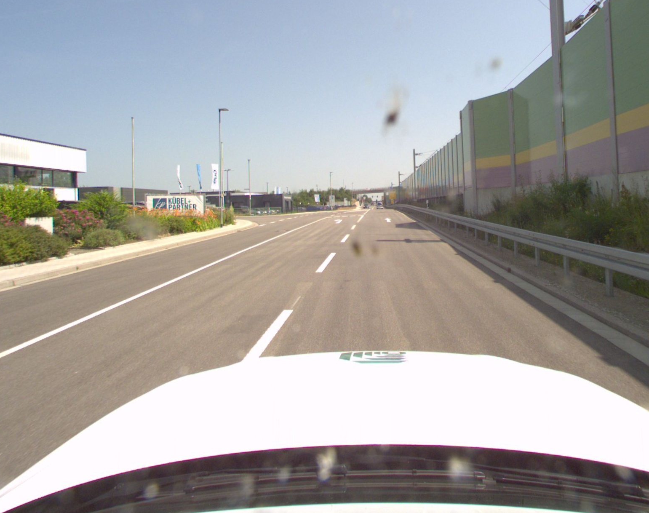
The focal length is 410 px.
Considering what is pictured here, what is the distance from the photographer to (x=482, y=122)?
755 inches

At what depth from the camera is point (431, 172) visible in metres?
46.1

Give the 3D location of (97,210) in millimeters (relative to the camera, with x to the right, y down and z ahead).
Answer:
(-9267, -1968, 17963)

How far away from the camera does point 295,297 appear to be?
686 centimetres

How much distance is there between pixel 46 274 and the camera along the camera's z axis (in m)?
11.4

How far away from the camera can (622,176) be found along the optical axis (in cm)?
948

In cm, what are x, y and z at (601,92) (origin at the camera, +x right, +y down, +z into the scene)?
(772, -443, 1007)

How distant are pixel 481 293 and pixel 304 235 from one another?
1283cm

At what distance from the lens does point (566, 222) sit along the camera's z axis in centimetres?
1105

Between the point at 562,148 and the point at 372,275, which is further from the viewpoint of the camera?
the point at 562,148

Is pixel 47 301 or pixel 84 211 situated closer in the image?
pixel 47 301

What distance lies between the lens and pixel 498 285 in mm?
7113

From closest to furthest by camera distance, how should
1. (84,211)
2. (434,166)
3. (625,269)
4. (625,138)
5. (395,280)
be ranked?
(625,269) < (395,280) < (625,138) < (84,211) < (434,166)

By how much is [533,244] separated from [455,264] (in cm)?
181

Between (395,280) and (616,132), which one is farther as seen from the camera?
(616,132)

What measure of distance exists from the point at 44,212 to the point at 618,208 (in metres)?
17.8

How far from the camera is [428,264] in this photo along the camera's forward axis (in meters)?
9.58

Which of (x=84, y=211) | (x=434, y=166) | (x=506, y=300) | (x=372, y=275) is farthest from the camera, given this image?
(x=434, y=166)

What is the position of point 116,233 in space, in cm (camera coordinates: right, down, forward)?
(-783, -95, 1663)

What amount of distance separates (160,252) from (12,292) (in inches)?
256

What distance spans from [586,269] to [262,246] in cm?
1064

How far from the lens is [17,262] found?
12.4m

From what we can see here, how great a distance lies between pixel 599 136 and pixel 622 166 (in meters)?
1.57
